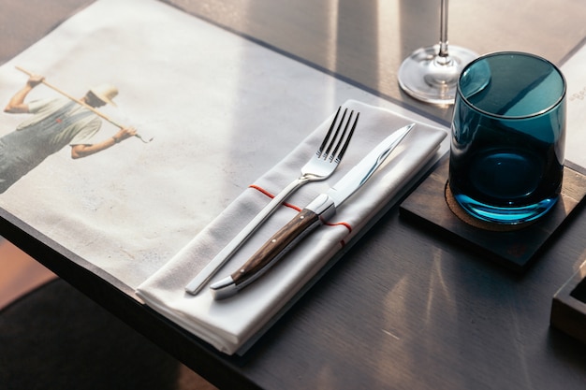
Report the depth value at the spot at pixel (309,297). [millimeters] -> 865 mm
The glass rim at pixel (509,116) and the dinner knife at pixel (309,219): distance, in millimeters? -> 162 mm
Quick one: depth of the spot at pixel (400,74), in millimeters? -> 1068 mm
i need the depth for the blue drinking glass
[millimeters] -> 848 mm
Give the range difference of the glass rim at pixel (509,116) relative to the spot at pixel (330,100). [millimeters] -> -201 mm
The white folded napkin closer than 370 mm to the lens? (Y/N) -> N
